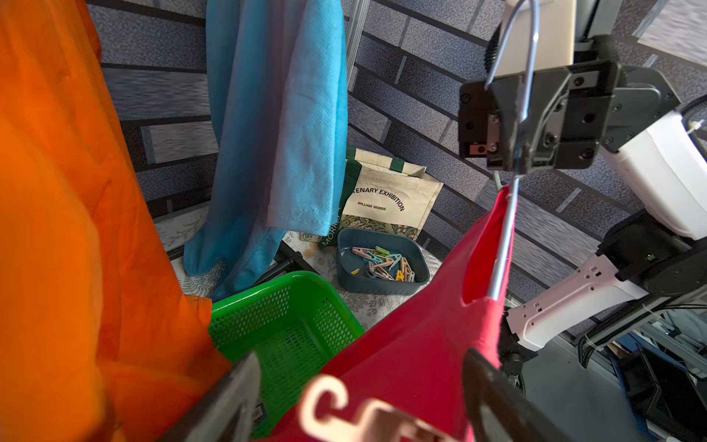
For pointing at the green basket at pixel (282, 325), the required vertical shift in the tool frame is down.
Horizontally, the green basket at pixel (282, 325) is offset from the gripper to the left.
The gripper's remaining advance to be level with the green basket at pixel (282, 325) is 28.1 cm.
